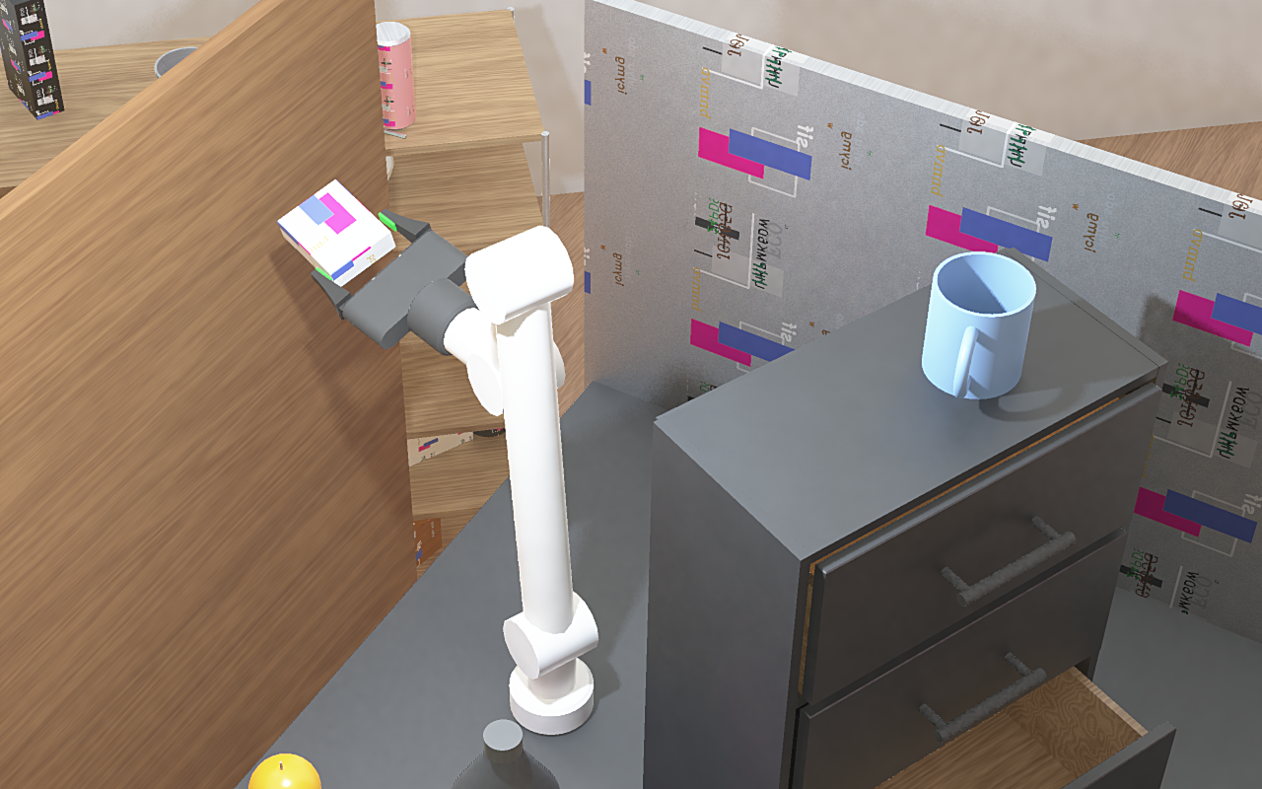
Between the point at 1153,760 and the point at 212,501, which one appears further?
the point at 212,501

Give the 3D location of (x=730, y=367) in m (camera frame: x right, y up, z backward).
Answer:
(0.105, 0.029, -2.317)

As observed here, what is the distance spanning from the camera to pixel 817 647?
5.327 feet

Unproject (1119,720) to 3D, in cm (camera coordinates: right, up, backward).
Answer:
(42.9, -28.6, -193.0)

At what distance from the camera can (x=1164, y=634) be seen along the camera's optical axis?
2174mm

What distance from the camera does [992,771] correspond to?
202.8cm

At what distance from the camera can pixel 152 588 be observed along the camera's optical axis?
2.307 meters

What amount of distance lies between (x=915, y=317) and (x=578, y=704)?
534 mm

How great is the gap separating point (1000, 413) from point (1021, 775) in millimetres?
488

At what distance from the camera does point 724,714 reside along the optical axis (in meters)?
1.767

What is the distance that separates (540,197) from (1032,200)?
2.159 m

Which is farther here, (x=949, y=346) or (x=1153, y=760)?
(x=1153, y=760)

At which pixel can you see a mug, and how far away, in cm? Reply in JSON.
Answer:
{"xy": [976, 339], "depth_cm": 163.9}

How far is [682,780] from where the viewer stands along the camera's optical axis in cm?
188.7

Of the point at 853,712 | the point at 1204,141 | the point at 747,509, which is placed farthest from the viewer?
the point at 1204,141

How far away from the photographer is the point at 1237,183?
162.81 inches

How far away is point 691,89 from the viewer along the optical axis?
211.5 cm

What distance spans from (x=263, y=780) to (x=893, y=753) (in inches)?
22.30
